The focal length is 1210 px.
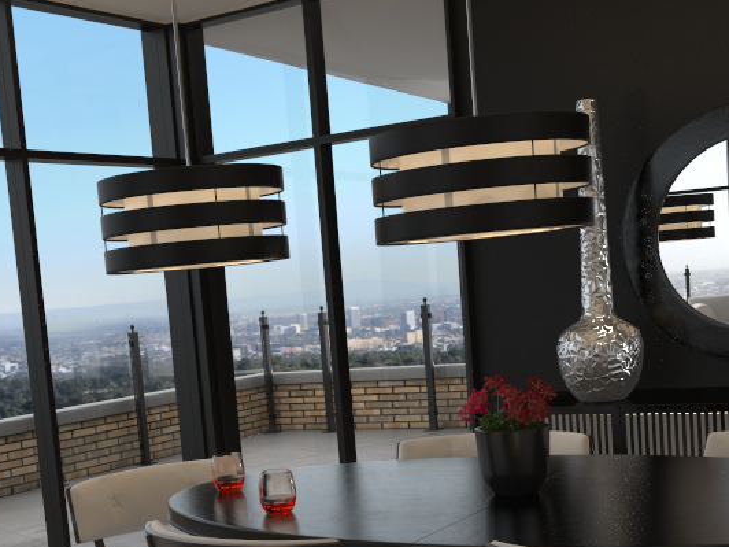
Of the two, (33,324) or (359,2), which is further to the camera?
(359,2)

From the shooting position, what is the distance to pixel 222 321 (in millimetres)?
6439

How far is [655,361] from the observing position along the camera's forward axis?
5.33 metres

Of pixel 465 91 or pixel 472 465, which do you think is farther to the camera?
pixel 465 91

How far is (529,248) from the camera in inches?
221

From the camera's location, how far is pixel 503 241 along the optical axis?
223 inches

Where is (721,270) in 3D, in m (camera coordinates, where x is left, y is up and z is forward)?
(-1.47, 0.00, 5.18)

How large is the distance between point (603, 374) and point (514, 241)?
0.95 metres

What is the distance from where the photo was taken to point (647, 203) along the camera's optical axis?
5.31 metres

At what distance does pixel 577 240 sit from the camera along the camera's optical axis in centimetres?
549

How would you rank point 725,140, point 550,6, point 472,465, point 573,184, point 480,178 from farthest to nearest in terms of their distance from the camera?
point 550,6, point 725,140, point 472,465, point 573,184, point 480,178

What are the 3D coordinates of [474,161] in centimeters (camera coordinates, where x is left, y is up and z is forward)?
(-25, 25, 282)

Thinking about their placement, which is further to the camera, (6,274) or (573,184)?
(6,274)

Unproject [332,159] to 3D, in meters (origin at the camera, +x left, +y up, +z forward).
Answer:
(0.16, 0.55, 6.08)

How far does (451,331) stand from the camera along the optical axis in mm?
5795

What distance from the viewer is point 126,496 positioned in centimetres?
368

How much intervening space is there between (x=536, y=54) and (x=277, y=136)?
1.39 meters

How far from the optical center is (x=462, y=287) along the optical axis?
576 centimetres

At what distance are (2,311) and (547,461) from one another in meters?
3.09

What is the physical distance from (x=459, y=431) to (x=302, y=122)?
1719 millimetres

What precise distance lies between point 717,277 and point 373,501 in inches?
103

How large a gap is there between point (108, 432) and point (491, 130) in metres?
3.53

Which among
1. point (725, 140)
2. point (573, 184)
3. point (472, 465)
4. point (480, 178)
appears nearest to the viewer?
point (480, 178)
